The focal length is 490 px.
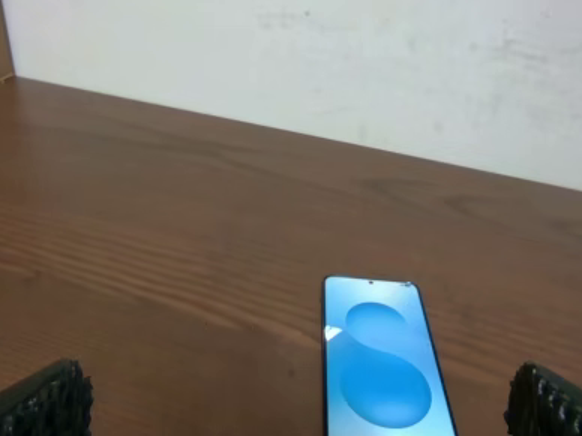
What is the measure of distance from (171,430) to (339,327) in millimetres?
125

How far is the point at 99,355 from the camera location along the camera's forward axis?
299 mm

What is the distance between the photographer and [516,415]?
92 millimetres

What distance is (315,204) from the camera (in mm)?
479

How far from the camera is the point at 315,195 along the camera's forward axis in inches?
19.55

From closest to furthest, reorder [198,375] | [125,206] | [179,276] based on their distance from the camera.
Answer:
1. [198,375]
2. [179,276]
3. [125,206]

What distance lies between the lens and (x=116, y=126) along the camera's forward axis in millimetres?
581

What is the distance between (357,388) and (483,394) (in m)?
0.08

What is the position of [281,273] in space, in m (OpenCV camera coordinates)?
(-0.007, 0.044, 0.385)

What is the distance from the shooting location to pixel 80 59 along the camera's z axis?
2.128 ft

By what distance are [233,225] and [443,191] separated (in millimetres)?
244

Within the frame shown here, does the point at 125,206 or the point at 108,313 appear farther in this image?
the point at 125,206

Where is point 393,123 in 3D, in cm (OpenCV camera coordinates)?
(12.6, -11.5, 59.1)

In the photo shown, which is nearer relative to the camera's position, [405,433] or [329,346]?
[405,433]

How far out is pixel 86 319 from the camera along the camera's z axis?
323mm

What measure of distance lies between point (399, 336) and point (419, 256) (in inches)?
4.47

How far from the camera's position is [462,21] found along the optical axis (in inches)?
20.44

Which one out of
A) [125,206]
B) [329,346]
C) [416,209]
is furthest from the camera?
[416,209]

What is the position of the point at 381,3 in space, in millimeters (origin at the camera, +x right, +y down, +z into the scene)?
(100, -235, 530)

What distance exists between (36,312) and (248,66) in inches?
15.28

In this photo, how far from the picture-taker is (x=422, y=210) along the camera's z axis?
0.49 metres

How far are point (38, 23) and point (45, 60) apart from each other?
0.158ft

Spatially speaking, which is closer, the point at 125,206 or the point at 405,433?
the point at 405,433
